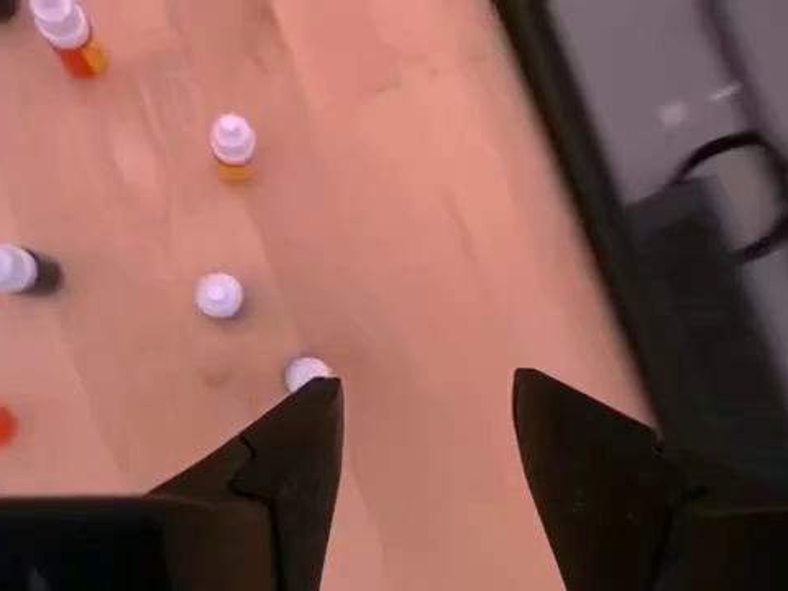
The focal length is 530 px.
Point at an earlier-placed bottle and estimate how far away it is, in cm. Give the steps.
Location: (9, 268)
Opposite edges: (12, 293), (16, 247)
Apparent size = √((16 - 12)² + (293 - 247)²) = 46 px
Actual size ≈ 1.7 cm
Depth = focal length × actual size / apparent size = 530 × 1.7 / 46 = 19.6 cm
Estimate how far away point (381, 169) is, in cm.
25.7
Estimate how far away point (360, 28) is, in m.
0.26
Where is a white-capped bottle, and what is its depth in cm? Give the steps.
Location: (232, 130)
Opposite edges: (212, 146), (255, 146)
Apparent size = 255 - 212 = 43 px
Actual size ≈ 1.8 cm
Depth = focal length × actual size / apparent size = 530 × 1.8 / 43 = 22.2 cm
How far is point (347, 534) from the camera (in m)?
0.24
